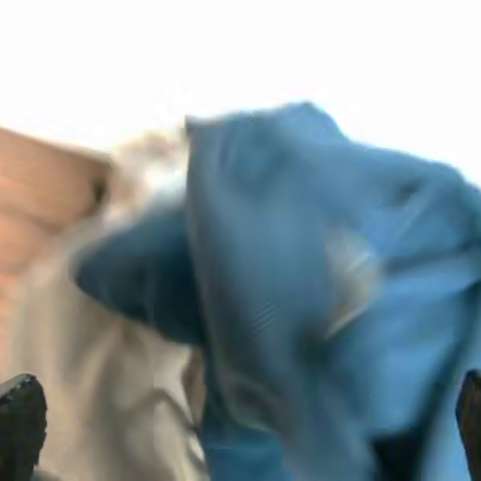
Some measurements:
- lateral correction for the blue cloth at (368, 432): right
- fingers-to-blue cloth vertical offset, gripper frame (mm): down 52
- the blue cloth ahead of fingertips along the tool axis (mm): 34
